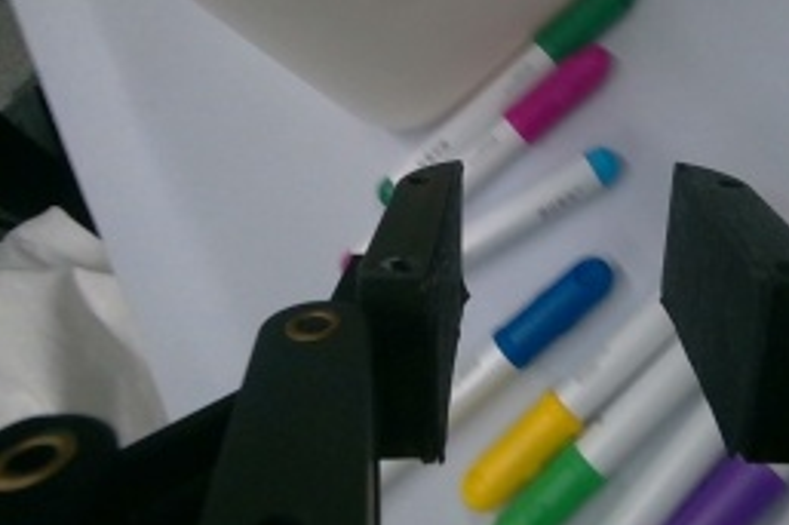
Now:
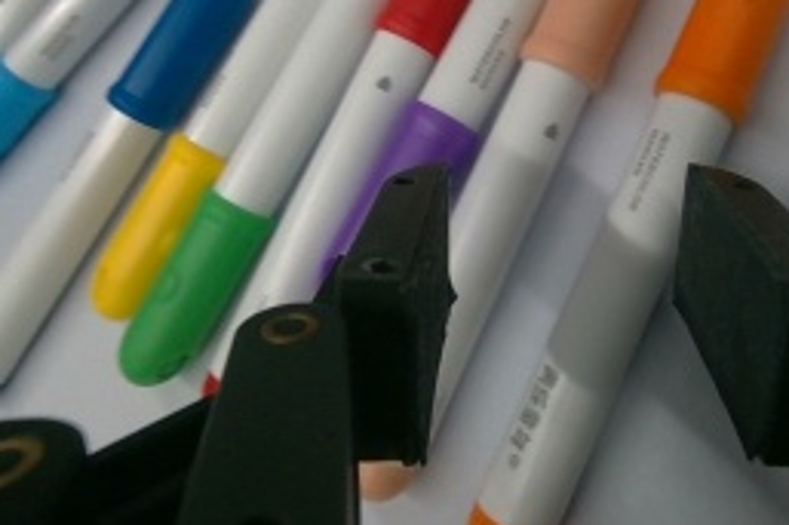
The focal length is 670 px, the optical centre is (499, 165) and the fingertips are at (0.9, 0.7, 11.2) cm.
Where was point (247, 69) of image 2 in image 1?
[612, 362]
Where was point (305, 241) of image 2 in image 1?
[643, 518]
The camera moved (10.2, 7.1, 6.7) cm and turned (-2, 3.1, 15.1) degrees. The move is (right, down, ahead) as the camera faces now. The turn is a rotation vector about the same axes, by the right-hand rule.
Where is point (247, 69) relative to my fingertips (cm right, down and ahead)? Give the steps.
In image 1: (612, 362)
Lens distortion: small
Without the rotation = (612, 362) rotated by (2, -3.1, -15.1) degrees = (618, 305)
Disparity in x = 618 − 247 = 371 px
Pixels from centre = 618 − 499 = 119 px
Depth = (focal length × move right − pixels from centre × move ahead) ÷ disparity = (670 × 10.2 − 119 × 6.7) ÷ 371 = (6834 − 797.3) ÷ 371 = 6036.7 ÷ 371 = 16.3 cm
Right of the camera = (x − centre x) × depth ÷ focal length = (247 − 499) × 16.3 ÷ 670 = -6.1 cm
Down from the camera = (y − centre y) × depth ÷ focal length = (69 − 165) × 16.3 ÷ 670 = -2.3 cm
From the fingertips = (right, down, depth) − fingertips = (-6.1, -2.3, 16.3) − (0.9, 0.7, 11.2) = (-7.0, -3.0, 5.1) cm
Is that point where the fingertips would close? no
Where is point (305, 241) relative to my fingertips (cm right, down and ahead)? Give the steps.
In image 1: (643, 518)
Lens distortion: small
Without the rotation = (643, 518) rotated by (2, -3.1, -15.1) degrees = (685, 441)
Disparity in x = 685 − 305 = 380 px
Pixels from centre = 685 − 499 = 186 px
Depth = (focal length × move right − pixels from centre × move ahead) ÷ disparity = (670 × 10.2 − 186 × 6.7) ÷ 380 = (6834 − 1246.2) ÷ 380 = 5587.8 ÷ 380 = 14.7 cm
Right of the camera = (x − centre x) × depth ÷ focal length = (305 − 499) × 14.7 ÷ 670 = -4.3 cm
Down from the camera = (y − centre y) × depth ÷ focal length = (241 − 165) × 14.7 ÷ 670 = 1.7 cm
From the fingertips = (right, down, depth) − fingertips = (-4.3, 1.7, 14.7) − (0.9, 0.7, 11.2) = (-5.2, 1.0, 3.5) cm
Is that point where the fingertips would close? no
